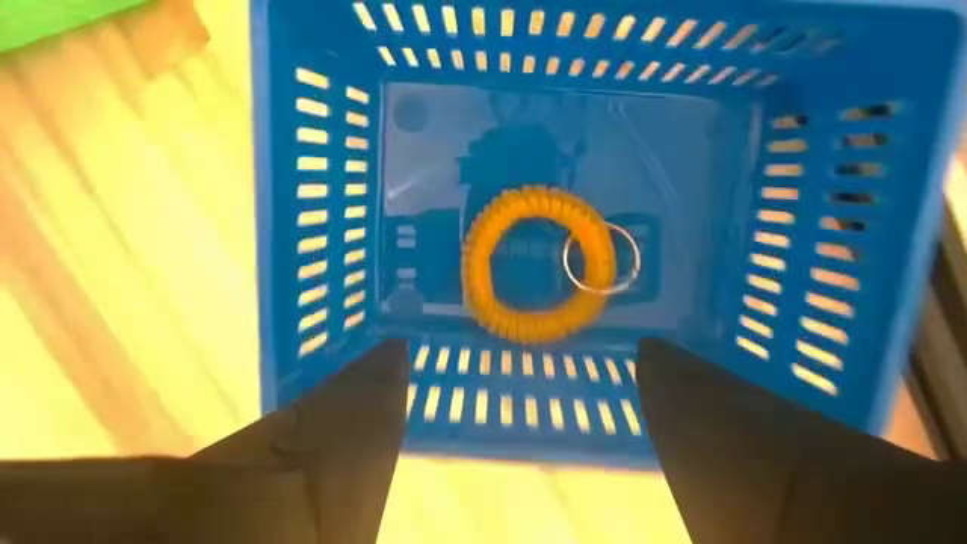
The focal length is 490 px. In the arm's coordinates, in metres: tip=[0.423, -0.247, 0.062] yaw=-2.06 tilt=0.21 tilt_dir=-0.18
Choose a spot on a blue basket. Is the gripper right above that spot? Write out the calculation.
Blue basket: pixel (514, 227)
Spot straight below the gripper: (521, 301)
Gap right in the picture ≈ -0.003 m
Gap up in the picture ≈ 0.025 m
Picture right, in the arm's axes = (cos(yaw), sin(yaw)) = (cos(-2.06), sin(-2.06)) = (-0.470, -0.883)
Picture up, in the arm's axes = (-sin(yaw), cos(yaw)) = (0.883, -0.470)
Move = gap right · picture right + gap up · picture up = -0.003 · (-0.470, -0.883) + 0.025 · (0.883, -0.470) = (0.023, -0.009) m
Target = tip + move = (0.423, -0.247) + (0.023, -0.009) = (0.446, -0.256) m
Distance to move = √(0.023² + (-0.009)²) = 0.025 m
Lined up (within 0.02 m)? 0.025 ≥ 0.02, so no
